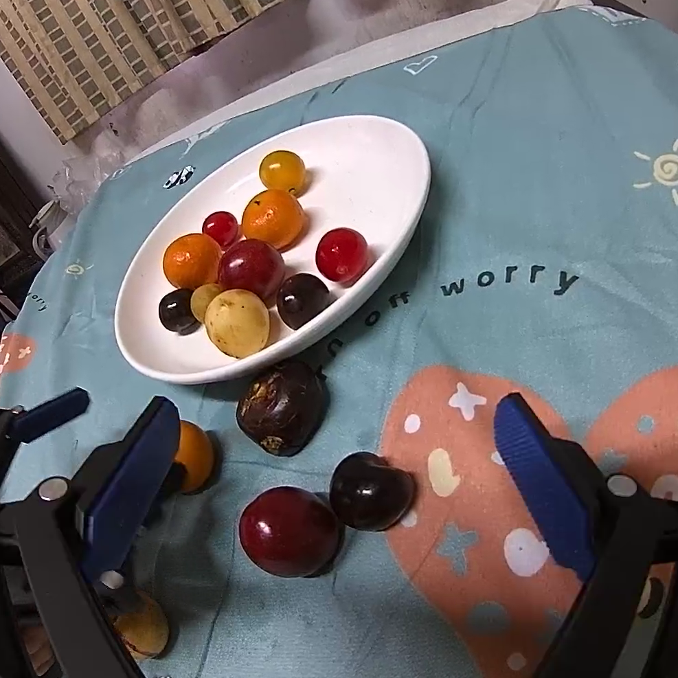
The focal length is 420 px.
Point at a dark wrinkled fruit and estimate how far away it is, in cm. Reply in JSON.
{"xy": [282, 407], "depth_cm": 18.6}
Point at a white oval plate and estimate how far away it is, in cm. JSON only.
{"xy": [366, 163], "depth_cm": 31.5}
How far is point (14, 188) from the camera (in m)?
1.254
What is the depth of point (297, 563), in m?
0.133
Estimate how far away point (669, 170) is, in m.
0.170
